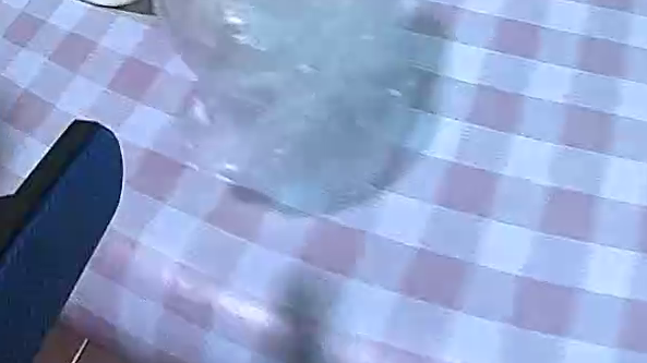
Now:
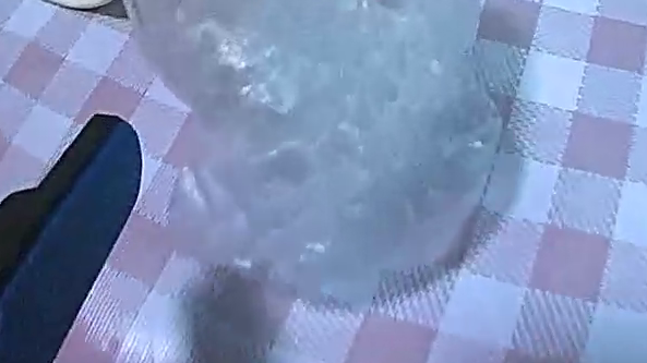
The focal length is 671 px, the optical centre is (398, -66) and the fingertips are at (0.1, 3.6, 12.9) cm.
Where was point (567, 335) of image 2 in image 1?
[464, 240]
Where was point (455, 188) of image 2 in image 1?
[383, 126]
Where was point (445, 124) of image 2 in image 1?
[373, 78]
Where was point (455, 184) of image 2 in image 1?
[383, 124]
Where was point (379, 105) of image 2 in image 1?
[327, 59]
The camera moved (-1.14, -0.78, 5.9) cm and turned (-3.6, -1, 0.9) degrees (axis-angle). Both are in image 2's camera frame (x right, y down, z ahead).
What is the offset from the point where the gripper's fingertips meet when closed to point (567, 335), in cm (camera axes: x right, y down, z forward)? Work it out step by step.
Match in image 1: (464, 240)
Lens distortion: too large to triangulate
Depth ≈ 11.2 cm
Right of the camera ≈ 3.3 cm
Down from the camera ≈ 7.9 cm
Offset = (right, down, depth) - fingertips = (3.3, 7.9, 11.2) - (0.1, 3.6, 12.9) = (3.2, 4.3, -1.7) cm
Between the fingers? no
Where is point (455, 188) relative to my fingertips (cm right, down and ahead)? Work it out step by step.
Match in image 1: (383, 126)
Lens distortion: large, but it mostly cancels out here
With the camera's turn undone = (383, 126) rotated by (3.6, 1, -0.9) degrees = (398, 81)
Parallax in y = 81 - 188 = -107 px
Pixels from centre = 81 - (-66) = 147 px
Depth = (focal length · move down - pixels from centre · move ahead) / parallax = (671 · (-0.78) - 147 · 5.9) / (-107) = (-523.38 - 867.3) / (-107) = -1390.68 / (-107) = 13.0 cm
Right of the camera ≈ 1.2 cm
Down from the camera ≈ 5.2 cm
Offset = (right, down, depth) - fingertips = (1.2, 5.2, 13.0) - (0.1, 3.6, 12.9) = (1.1, 1.6, 0.1) cm
Between the fingers? maybe
